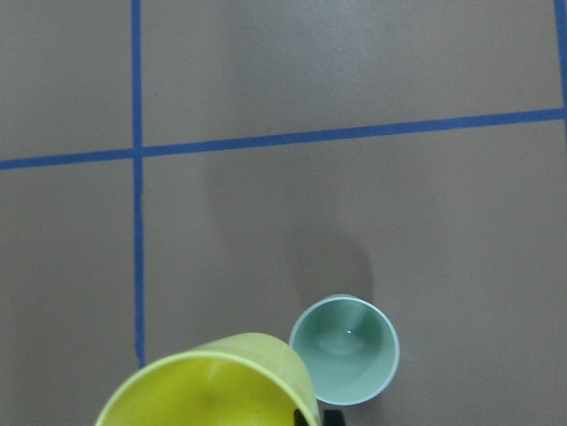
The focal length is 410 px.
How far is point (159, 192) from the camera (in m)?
0.402
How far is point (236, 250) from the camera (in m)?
0.390
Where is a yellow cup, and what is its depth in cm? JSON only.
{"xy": [241, 379], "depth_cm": 21.1}
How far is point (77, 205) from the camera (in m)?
0.412
